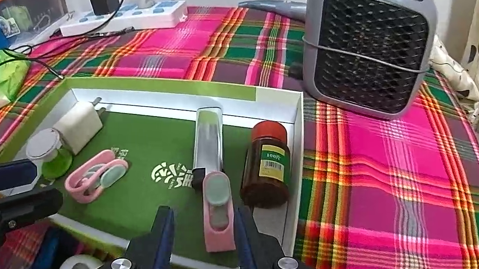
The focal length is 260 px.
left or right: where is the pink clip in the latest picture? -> left
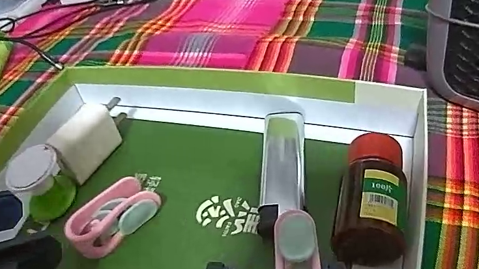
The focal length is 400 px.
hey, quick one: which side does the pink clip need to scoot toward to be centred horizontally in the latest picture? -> right
